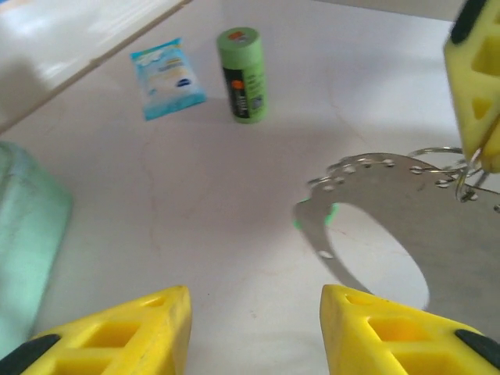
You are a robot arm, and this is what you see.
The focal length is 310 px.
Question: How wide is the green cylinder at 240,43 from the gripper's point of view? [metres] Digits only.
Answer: 0.047

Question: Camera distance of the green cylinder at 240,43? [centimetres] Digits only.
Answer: 33.3

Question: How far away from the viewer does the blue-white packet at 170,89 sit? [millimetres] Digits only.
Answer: 462

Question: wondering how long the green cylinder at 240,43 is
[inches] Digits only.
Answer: 4.5

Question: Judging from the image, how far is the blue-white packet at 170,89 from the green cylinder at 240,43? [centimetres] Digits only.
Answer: 17.0

